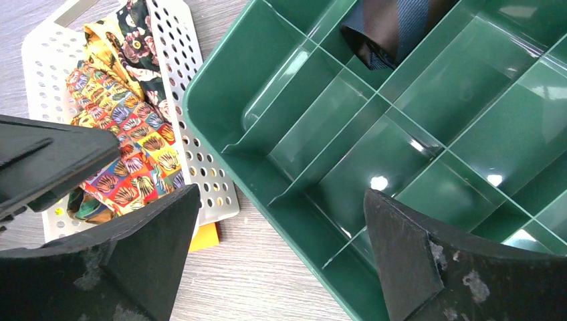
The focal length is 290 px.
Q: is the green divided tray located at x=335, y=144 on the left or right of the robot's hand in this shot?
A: right
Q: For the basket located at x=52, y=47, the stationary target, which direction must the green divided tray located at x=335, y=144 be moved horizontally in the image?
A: left
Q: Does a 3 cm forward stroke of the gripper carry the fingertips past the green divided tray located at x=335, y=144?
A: no
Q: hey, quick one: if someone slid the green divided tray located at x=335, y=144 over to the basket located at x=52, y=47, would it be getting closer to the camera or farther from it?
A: farther
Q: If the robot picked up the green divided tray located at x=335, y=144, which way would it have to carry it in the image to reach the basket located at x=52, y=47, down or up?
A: up
